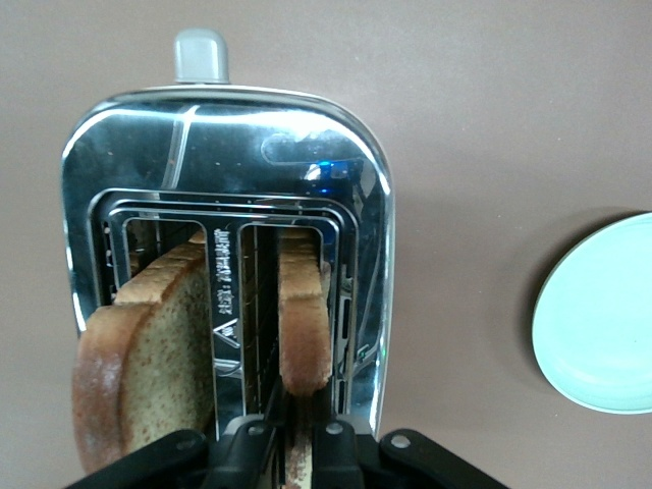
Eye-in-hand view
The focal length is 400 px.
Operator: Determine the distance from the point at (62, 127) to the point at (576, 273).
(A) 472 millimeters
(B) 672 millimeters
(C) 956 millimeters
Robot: (A) 472 millimeters
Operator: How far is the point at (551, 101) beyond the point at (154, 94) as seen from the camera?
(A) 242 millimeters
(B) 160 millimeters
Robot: (B) 160 millimeters
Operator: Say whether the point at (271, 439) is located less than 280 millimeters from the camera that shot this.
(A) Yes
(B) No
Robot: (A) Yes
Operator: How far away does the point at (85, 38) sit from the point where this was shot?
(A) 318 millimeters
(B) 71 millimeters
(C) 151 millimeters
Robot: (A) 318 millimeters
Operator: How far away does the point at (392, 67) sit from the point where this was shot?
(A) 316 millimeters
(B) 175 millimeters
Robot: (A) 316 millimeters
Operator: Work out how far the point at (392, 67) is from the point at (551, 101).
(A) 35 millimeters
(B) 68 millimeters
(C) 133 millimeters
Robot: (C) 133 millimeters
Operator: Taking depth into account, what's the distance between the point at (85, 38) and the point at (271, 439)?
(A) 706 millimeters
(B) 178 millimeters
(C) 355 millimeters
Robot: (C) 355 millimeters
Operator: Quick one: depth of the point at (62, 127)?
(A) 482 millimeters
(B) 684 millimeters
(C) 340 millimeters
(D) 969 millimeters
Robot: (C) 340 millimeters
